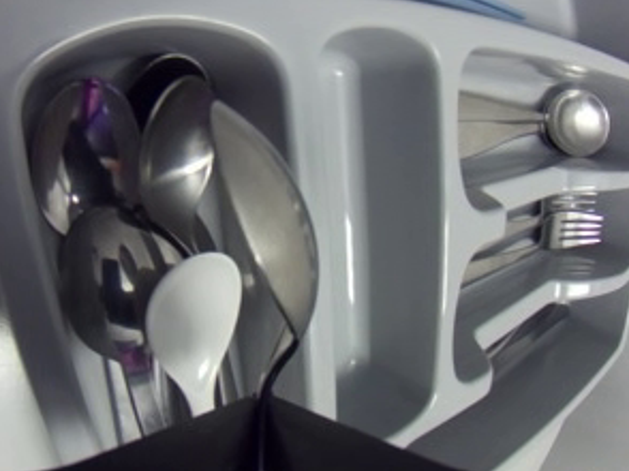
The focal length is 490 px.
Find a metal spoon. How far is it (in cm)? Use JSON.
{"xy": [174, 153], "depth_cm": 10.6}
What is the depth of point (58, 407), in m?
0.10
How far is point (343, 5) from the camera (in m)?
0.10
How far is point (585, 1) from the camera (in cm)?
23.5
